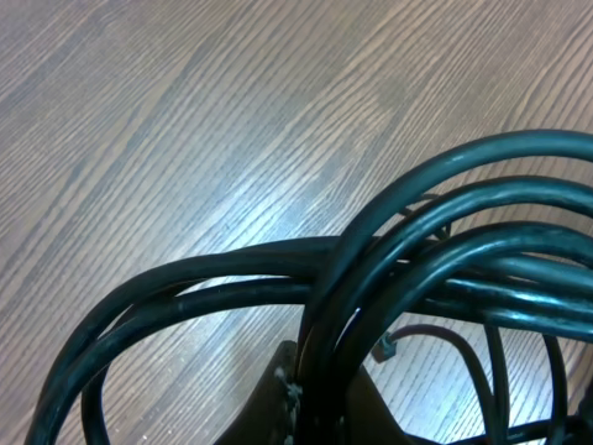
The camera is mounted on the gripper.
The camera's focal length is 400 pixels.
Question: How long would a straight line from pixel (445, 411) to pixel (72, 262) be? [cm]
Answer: 34.4

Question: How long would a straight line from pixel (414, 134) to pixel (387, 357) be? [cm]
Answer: 21.2

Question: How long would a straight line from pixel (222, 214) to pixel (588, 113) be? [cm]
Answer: 38.6

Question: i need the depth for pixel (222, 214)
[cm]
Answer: 36.7

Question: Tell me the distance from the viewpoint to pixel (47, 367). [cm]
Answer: 33.8

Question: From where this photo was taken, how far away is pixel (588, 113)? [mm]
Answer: 394

